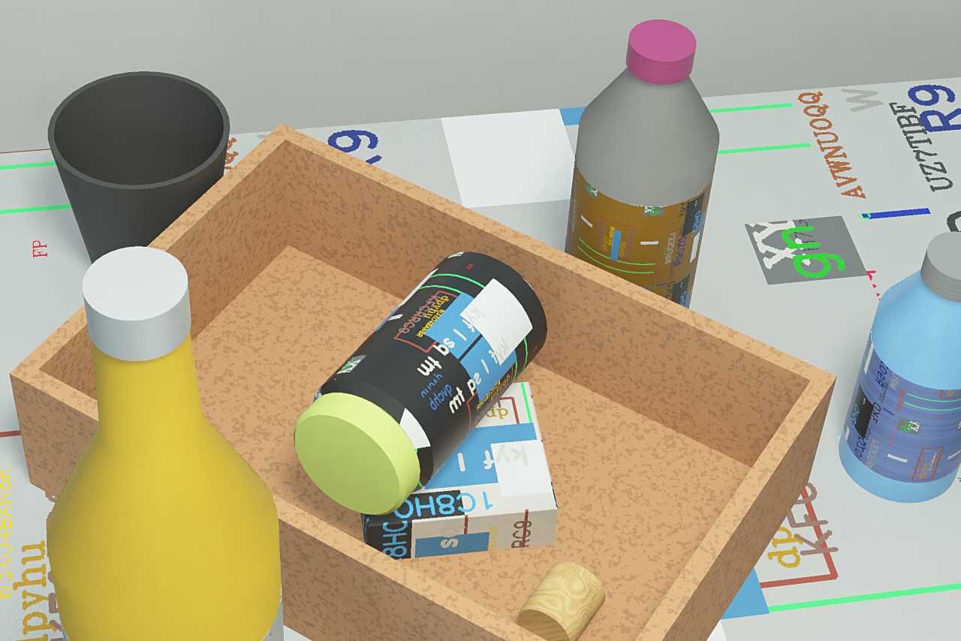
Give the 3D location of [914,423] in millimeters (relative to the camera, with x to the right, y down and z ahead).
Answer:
(194, 46, 861)

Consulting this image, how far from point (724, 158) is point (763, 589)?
29.0 centimetres

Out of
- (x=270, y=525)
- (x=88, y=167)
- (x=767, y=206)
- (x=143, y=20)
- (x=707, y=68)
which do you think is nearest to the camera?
(x=270, y=525)

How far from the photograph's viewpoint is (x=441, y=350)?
83.2 centimetres

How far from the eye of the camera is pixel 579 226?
2.993 ft

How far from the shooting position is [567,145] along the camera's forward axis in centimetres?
106.3

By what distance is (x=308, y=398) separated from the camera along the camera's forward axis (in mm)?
923

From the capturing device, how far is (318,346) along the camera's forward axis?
3.105ft

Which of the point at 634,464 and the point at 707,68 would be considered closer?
the point at 634,464

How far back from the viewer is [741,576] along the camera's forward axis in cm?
85.1

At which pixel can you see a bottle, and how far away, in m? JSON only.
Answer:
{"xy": [158, 483], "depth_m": 0.593}

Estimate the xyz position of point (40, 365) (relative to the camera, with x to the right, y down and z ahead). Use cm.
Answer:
(-19.0, 2.0, 83.3)

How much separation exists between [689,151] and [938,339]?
0.138m

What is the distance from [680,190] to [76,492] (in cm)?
36.2

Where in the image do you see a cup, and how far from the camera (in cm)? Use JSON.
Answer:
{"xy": [136, 150], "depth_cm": 97.8}

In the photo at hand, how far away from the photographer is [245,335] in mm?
949

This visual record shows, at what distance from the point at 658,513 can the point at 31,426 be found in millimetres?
285

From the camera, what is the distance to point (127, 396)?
56.9cm

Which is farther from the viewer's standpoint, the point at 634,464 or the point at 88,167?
the point at 88,167
